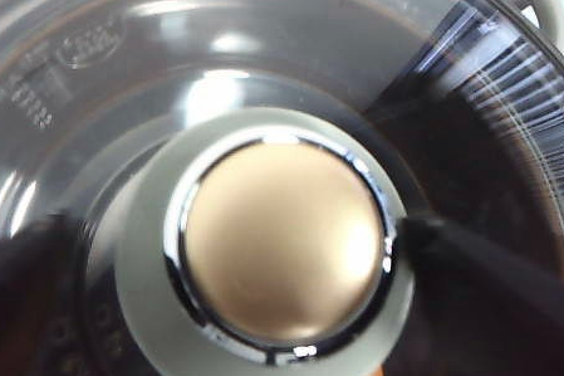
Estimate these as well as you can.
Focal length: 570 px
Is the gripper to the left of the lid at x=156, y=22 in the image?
no
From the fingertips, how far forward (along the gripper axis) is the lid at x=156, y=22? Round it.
About 9 cm.
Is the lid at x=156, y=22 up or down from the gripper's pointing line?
Up.
